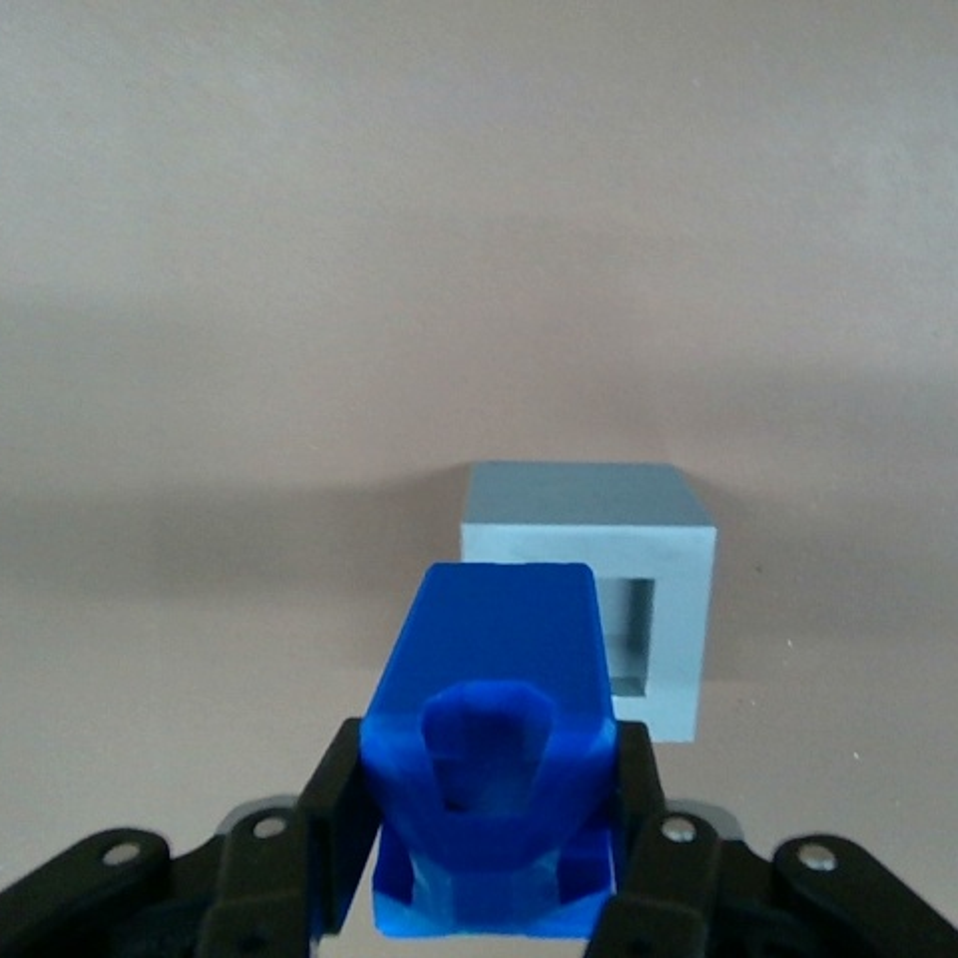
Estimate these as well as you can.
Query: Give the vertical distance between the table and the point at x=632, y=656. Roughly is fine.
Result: 65 millimetres
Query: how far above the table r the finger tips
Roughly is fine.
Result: 197 millimetres
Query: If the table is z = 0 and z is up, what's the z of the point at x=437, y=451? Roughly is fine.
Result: 0 millimetres
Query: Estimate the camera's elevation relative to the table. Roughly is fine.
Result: 329 millimetres
